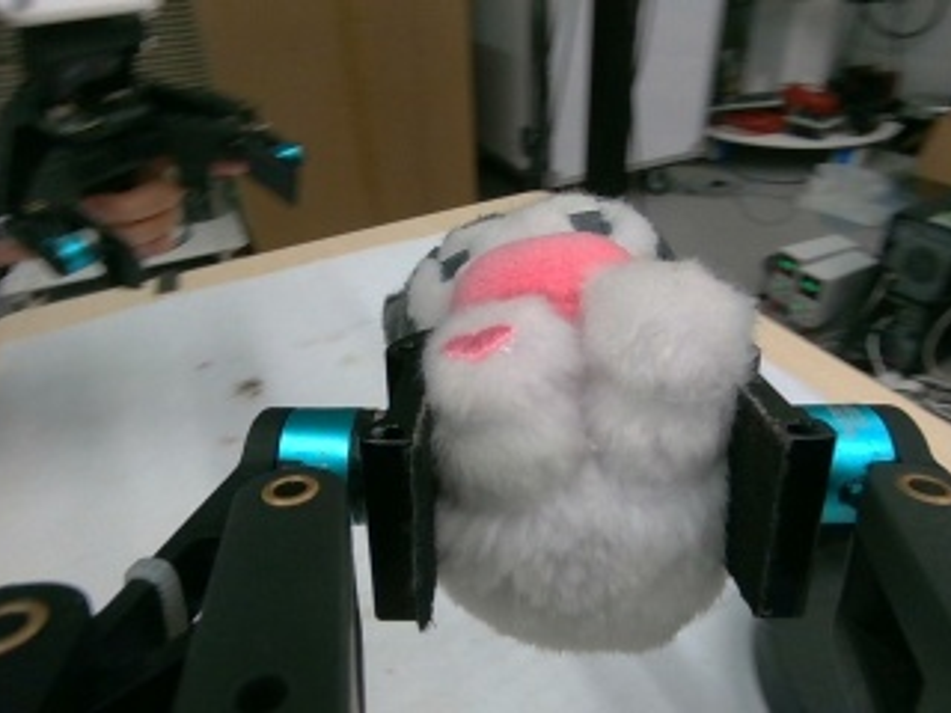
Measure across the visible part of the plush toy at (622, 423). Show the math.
True size ~ 3.8 cm
Edges: (435, 423), (732, 423)
Size in pixels = 732 - 435 = 297 px
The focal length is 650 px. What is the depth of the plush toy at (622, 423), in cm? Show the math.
Distance from the camera = focal length * true size / size in pixels = 650 * 3.8 / 297 = 8.3 cm
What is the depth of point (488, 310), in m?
0.086
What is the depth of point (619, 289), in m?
0.084
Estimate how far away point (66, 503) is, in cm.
37.3
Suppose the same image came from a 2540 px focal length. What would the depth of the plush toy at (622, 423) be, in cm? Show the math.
Distance from the camera = focal length * true size / size in pixels = 2540 * 3.8 / 297 = 32.5 cm
